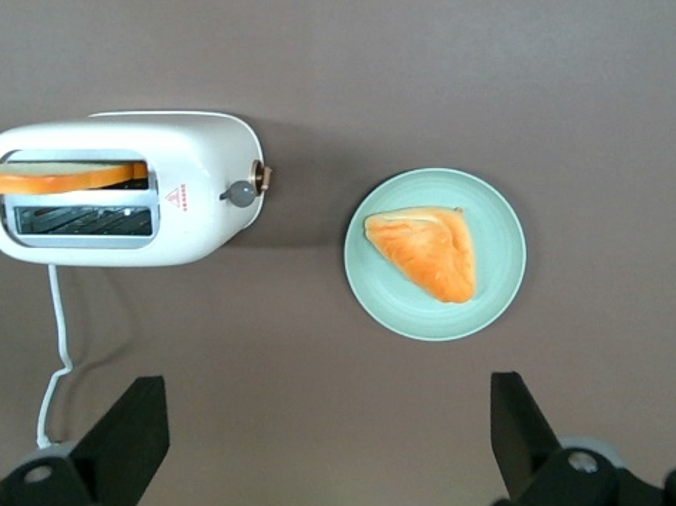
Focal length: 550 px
[request] left shift needed to align gripper with the toaster button @ [241, 193]?
[reply] Yes.
[request] how far till the fingertips are even with the toaster button @ [241, 193]
No need to be exact.
[reply] 13 in.
